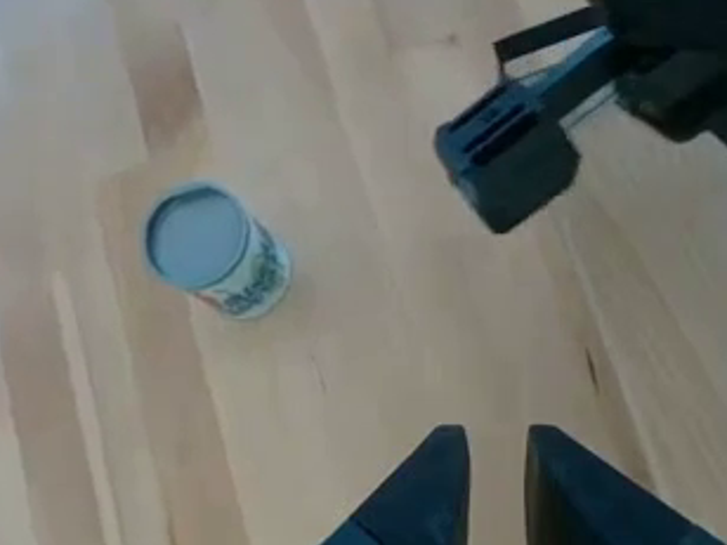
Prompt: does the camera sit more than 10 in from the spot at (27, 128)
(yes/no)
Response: yes

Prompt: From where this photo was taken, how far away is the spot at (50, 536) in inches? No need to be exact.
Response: 20 in

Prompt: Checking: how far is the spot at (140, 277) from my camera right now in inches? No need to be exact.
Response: 22 in

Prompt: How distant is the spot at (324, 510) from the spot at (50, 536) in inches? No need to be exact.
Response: 7 in

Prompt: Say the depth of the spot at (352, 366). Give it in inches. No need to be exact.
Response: 20 in

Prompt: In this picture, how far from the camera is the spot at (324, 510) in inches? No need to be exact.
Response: 19 in

